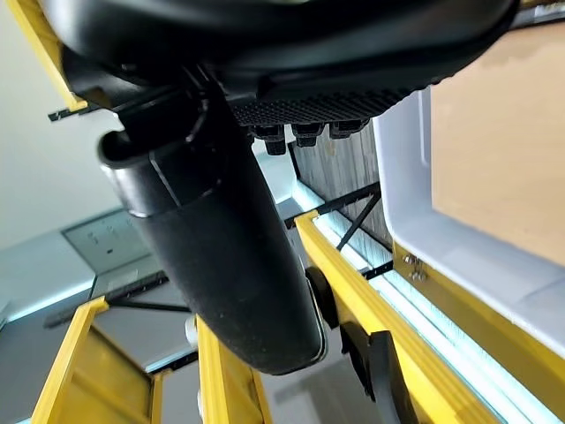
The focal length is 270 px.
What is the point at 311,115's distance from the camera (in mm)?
79

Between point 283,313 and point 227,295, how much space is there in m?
0.020

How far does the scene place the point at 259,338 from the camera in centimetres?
8.5

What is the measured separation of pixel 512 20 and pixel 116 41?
77mm

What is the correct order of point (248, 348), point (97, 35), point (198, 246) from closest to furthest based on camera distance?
1. point (97, 35)
2. point (198, 246)
3. point (248, 348)

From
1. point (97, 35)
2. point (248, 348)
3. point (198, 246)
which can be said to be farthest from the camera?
point (248, 348)

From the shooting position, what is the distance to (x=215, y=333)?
8.7 centimetres

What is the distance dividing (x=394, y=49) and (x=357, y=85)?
0.011 meters

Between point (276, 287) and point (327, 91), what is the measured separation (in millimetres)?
55

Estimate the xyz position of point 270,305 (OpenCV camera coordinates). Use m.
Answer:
(-0.004, 0.026, 0.080)

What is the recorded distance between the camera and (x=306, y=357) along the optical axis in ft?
0.314

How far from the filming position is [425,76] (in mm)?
58

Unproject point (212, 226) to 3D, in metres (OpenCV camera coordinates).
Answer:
(-0.017, 0.002, 0.063)

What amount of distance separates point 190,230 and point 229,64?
3.6 centimetres

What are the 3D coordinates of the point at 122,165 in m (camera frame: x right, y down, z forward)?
(-0.034, -0.011, 0.057)

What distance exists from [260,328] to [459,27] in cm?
8.7

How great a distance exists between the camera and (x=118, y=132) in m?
0.061

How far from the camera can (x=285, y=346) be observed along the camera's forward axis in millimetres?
89

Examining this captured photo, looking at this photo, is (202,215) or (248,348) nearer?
(202,215)

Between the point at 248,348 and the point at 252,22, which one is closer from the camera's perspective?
the point at 252,22

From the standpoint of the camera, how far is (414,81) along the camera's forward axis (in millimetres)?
60

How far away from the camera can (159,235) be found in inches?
2.50
